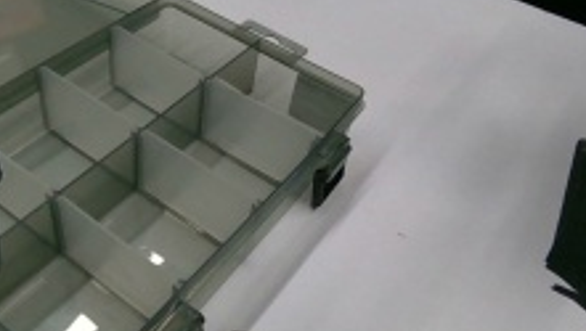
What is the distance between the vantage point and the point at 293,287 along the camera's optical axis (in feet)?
0.842

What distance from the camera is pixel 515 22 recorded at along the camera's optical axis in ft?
1.507

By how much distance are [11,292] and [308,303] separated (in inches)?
4.88

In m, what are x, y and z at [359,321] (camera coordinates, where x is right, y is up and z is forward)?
(0.028, -0.067, 0.252)

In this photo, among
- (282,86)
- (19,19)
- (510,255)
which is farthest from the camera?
(19,19)

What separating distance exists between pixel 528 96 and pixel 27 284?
324mm

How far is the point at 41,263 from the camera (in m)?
0.232

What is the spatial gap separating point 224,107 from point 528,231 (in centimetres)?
16.8

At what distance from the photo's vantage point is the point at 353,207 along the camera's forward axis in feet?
0.969

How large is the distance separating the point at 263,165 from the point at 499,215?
0.126 meters

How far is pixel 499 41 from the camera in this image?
434 mm

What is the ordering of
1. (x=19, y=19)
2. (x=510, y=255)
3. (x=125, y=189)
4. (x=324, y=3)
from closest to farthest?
1. (x=125, y=189)
2. (x=510, y=255)
3. (x=19, y=19)
4. (x=324, y=3)

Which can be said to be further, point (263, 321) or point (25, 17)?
point (25, 17)

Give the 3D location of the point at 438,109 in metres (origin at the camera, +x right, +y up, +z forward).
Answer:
(0.089, 0.034, 0.365)

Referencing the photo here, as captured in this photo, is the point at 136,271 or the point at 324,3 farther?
the point at 324,3

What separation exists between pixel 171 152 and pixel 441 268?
138 mm

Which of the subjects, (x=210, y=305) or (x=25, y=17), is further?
(x=25, y=17)

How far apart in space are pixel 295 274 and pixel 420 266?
0.199 ft

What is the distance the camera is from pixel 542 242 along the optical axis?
0.304 m

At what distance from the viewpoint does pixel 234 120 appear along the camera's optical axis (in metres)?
0.285

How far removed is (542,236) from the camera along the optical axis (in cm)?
30.7

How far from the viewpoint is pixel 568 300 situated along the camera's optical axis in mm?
280

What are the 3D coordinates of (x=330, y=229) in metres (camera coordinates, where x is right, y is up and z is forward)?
(0.017, -0.031, 0.283)
